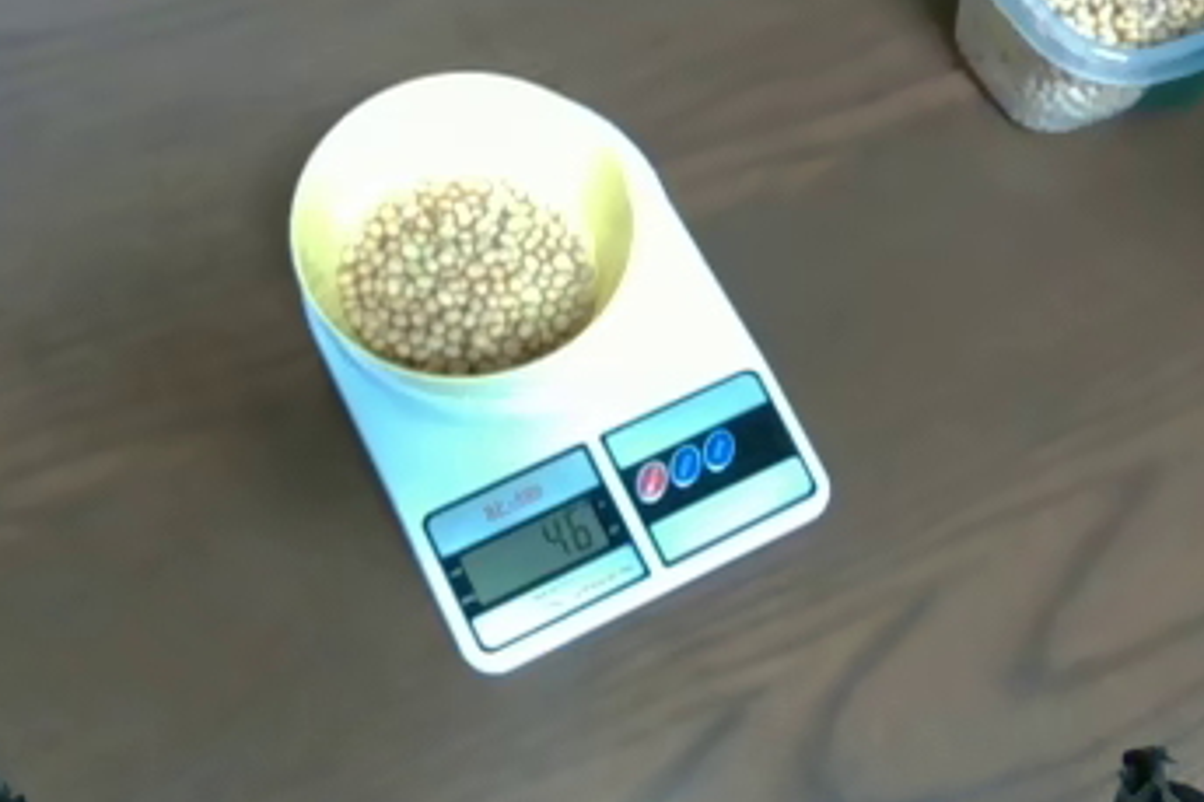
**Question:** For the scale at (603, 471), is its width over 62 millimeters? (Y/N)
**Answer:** Y

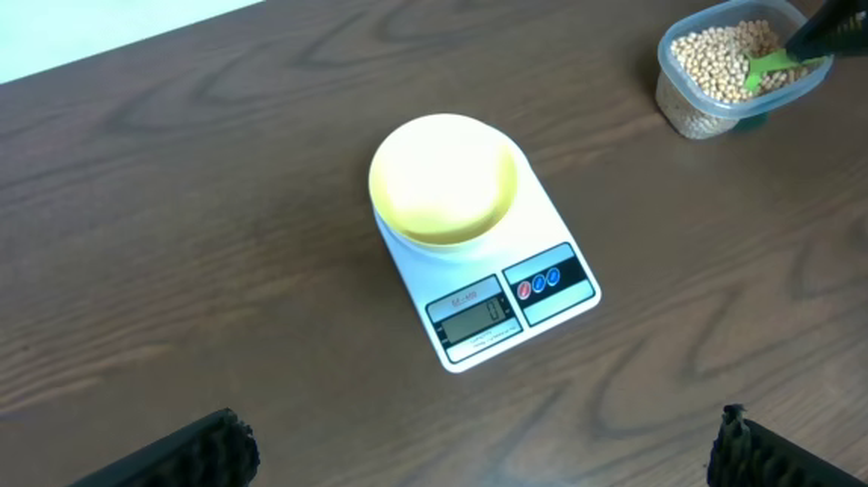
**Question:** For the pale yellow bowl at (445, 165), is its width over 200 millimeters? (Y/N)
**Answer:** N

